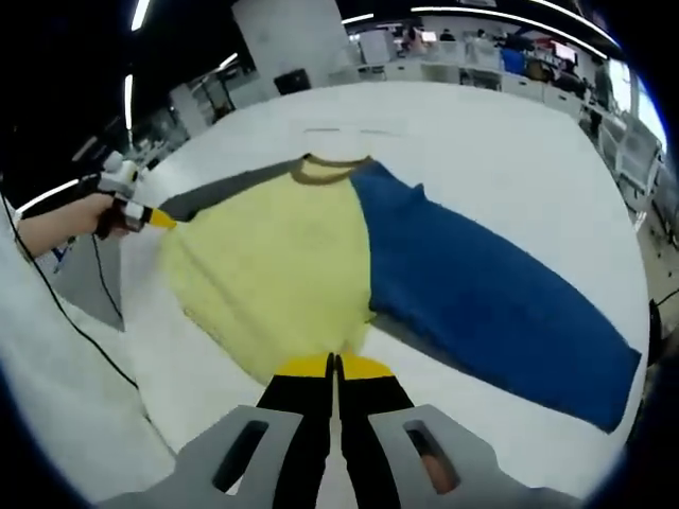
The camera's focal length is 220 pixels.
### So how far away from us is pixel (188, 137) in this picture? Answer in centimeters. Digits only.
401.6

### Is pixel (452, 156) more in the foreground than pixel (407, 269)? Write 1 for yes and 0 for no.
0

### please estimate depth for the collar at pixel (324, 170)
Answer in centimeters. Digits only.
31.7

